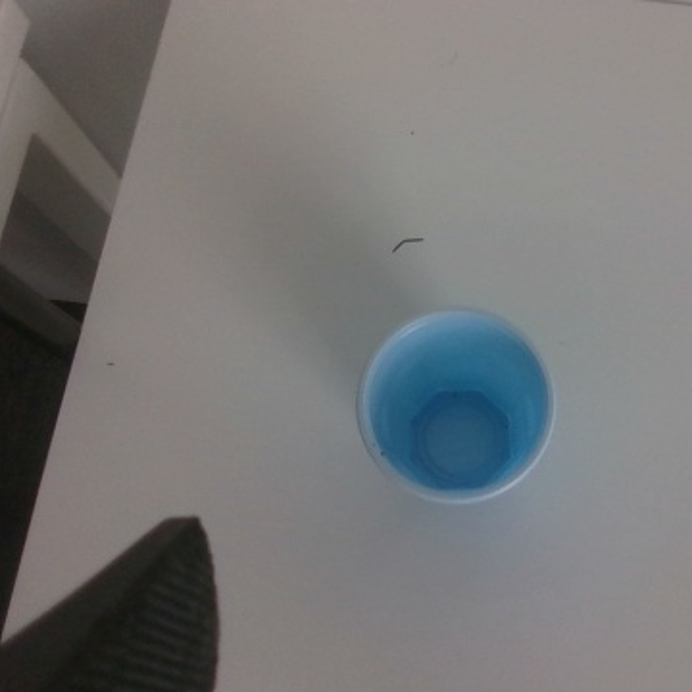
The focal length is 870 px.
Query: Which direction and how far sideways to align the fingertips with the cup? Measure in inches.
Result: Left: 0.2 inches
Query: how far do I still have to push forward to be even with the cup
Measure in inches.
Result: About 10.2 inches
